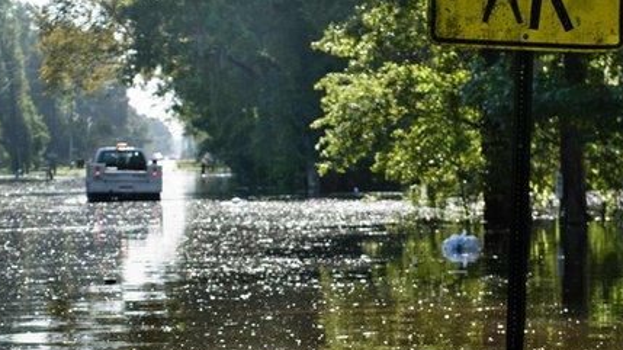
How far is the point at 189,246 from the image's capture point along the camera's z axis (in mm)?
35512

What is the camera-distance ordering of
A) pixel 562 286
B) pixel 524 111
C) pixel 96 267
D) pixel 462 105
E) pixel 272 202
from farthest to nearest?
pixel 272 202 → pixel 462 105 → pixel 96 267 → pixel 562 286 → pixel 524 111

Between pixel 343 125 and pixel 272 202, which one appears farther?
pixel 272 202

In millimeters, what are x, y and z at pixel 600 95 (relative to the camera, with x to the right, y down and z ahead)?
(4714, -1301, 34127)

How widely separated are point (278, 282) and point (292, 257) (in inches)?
234

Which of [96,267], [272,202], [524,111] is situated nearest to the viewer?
[524,111]

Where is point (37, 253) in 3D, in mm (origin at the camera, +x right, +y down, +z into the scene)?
(-4529, 1292, 33813)

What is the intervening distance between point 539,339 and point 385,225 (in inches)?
1067

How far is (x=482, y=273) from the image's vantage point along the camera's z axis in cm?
2673

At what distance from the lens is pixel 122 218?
5132cm

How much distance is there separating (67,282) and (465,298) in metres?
5.83

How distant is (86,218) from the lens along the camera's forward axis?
51.7 m

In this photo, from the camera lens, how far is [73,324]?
19.4 meters

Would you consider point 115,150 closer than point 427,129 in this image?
No

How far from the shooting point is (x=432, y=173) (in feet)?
136

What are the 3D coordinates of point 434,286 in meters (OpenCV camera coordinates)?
(1.44, 1.31, 24.17)

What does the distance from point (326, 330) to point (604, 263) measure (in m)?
10.8

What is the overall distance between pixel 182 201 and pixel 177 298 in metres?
46.5

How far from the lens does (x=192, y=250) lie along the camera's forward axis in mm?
33923

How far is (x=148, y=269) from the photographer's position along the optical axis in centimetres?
2857

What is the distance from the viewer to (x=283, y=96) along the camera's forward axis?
7784cm

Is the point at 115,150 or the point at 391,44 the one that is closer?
the point at 391,44

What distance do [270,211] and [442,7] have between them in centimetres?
4635
